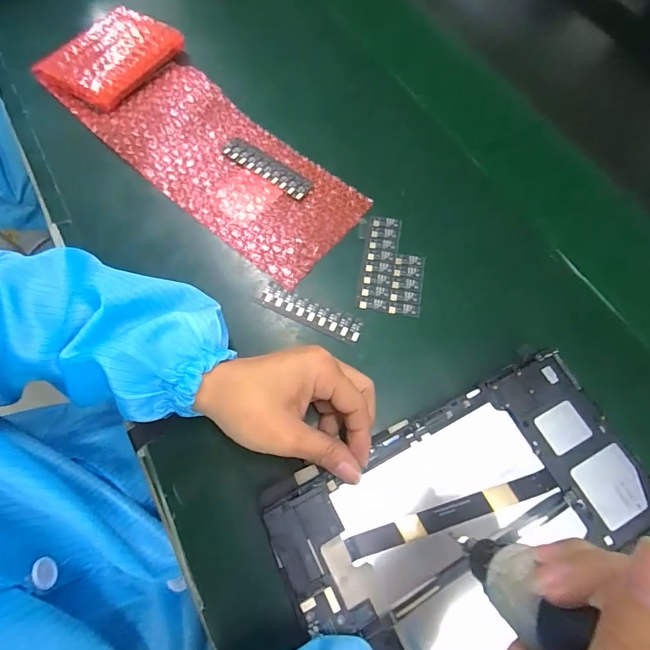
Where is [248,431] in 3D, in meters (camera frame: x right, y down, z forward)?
(-0.047, 0.065, 0.236)

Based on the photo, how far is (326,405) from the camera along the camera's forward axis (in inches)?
11.16

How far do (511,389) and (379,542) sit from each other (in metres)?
0.139

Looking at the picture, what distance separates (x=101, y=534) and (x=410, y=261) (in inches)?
12.90

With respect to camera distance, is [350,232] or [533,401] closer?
[533,401]

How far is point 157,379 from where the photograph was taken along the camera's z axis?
23.1cm

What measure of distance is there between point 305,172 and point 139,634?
42.6cm

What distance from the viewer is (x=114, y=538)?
0.959 feet

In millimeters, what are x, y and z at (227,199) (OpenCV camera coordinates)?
(-91, -118, 362)

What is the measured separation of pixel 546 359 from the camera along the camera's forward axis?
0.941ft

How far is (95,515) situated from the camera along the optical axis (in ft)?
0.954

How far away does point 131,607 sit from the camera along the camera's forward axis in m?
0.310

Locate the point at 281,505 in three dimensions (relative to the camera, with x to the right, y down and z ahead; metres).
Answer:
(-0.028, 0.117, 0.250)

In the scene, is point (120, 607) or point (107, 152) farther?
point (107, 152)

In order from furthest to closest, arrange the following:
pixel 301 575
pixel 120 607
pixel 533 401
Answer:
1. pixel 120 607
2. pixel 533 401
3. pixel 301 575

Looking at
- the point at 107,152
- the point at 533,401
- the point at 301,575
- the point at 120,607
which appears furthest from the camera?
the point at 107,152

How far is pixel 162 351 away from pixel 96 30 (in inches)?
15.80

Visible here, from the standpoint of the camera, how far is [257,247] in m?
0.349

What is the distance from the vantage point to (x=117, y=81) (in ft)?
1.280

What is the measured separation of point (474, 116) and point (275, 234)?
3.114ft

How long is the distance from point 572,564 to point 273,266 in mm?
279

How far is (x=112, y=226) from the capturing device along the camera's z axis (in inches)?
14.06
